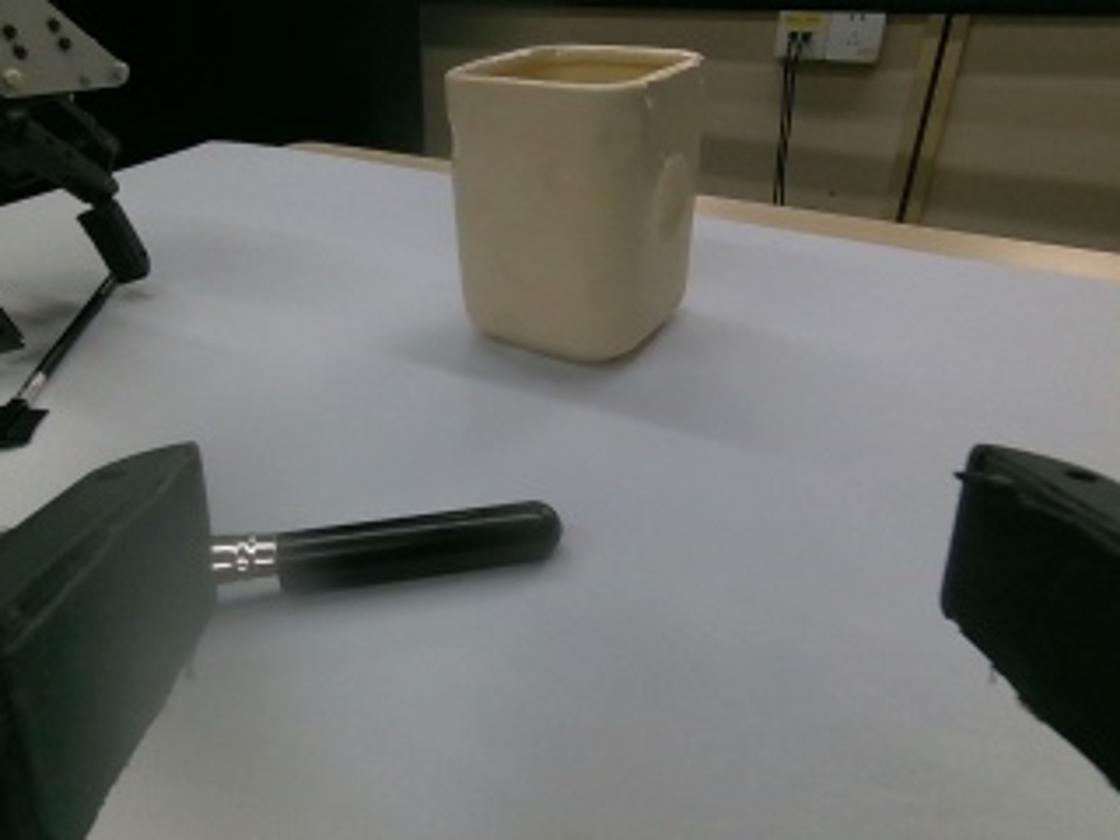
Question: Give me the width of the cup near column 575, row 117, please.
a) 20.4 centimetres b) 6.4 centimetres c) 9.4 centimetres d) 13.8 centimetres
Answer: c

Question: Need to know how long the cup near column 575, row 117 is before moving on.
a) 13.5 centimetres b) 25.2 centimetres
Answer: a

